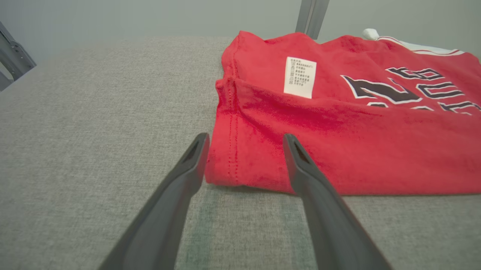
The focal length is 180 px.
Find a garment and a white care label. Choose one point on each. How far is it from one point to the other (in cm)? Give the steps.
Garment: at (383, 123), depth ~ 15.5 cm
White care label: at (299, 66), depth ~ 15.0 cm
Difference in the image plane ~ 8.7 cm
Depth difference = 15.5 - 15.0 = 0.5 cm
Straight-line distance = sqrt(difference in the image plane**2 + depth difference**2) = sqrt(8.7**2 + 0.5**2) = 8.7 cm
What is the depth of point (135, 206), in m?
0.12
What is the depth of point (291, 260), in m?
0.10
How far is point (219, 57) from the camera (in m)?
0.25
